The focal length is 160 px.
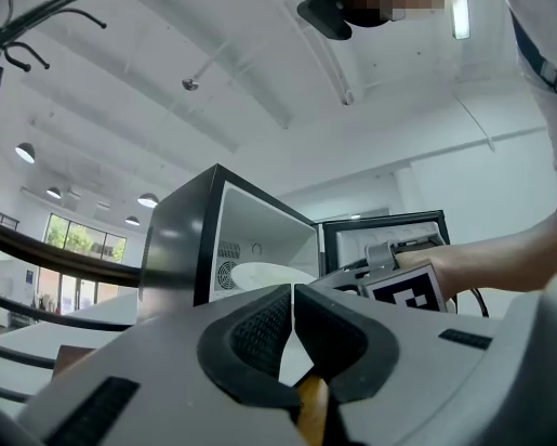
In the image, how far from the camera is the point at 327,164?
2.667m

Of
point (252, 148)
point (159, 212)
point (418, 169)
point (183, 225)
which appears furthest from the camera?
point (252, 148)

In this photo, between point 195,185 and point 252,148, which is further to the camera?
point 252,148

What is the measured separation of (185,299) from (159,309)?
0.160 m

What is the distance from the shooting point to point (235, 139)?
12.313ft

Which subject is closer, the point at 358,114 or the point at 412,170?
the point at 412,170

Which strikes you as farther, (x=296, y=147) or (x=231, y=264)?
(x=296, y=147)

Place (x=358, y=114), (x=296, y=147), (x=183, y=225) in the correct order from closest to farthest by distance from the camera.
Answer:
(x=183, y=225) → (x=358, y=114) → (x=296, y=147)

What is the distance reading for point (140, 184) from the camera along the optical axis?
4.345 m

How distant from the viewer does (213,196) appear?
0.303 metres

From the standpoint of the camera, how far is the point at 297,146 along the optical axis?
3.098m

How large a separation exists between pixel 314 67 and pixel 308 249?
10.167 ft

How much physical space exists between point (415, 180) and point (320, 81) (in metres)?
2.355

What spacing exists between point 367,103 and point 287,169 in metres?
2.052

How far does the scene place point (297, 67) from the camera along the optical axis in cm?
205.5

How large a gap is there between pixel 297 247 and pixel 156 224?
510 millimetres

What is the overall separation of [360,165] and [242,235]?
2.438 metres

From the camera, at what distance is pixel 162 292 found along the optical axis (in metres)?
0.336

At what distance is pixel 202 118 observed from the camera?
309.2cm

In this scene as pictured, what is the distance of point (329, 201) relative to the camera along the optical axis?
3.832m

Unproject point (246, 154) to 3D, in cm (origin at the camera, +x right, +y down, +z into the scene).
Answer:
(-86.0, -176.4, 397.5)

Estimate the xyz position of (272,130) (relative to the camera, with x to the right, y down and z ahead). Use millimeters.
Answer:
(-178, -2159, 3467)

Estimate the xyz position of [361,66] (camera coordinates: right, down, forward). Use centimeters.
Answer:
(136.8, -262.0, 182.4)
